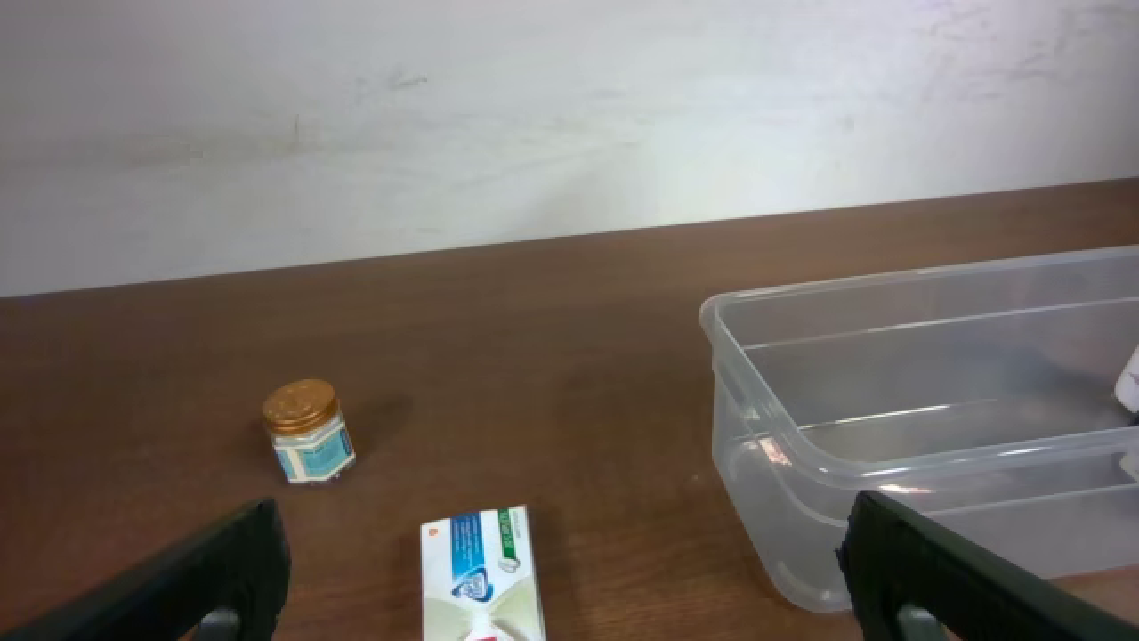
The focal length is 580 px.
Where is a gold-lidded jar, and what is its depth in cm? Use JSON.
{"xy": [306, 426], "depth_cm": 31.0}
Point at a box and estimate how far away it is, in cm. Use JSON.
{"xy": [481, 579], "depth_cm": 24.4}
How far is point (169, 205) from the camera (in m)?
0.541
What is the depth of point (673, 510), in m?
0.307
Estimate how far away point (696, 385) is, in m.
0.398
